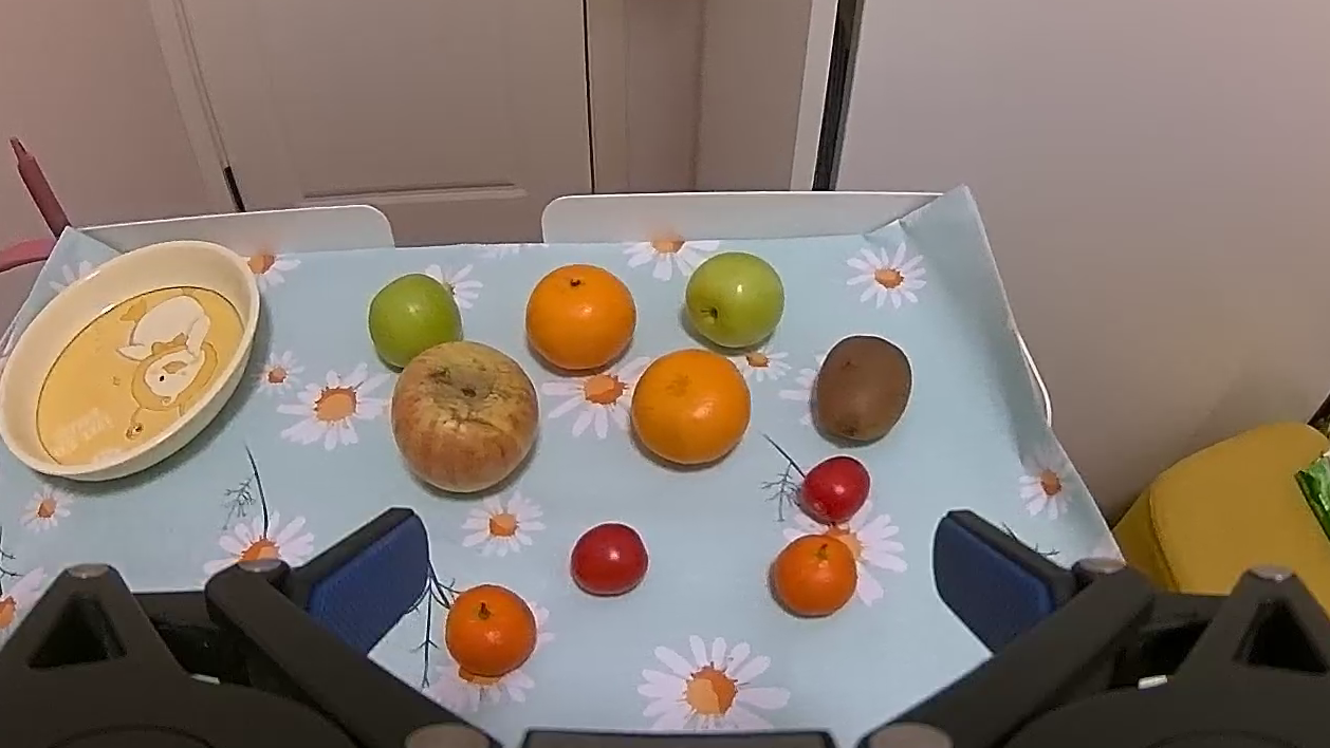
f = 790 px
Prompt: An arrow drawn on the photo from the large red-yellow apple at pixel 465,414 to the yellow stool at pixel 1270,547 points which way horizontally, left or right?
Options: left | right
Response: right

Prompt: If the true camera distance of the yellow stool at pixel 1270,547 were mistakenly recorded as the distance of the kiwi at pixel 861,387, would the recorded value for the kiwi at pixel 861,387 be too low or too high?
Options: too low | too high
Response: too high

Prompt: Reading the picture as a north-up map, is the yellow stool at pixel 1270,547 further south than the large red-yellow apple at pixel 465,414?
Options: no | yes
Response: yes

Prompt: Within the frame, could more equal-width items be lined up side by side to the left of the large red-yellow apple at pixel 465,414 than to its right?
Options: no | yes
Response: no

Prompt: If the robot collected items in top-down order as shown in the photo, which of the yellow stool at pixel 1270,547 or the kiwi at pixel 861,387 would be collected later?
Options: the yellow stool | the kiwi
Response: the yellow stool

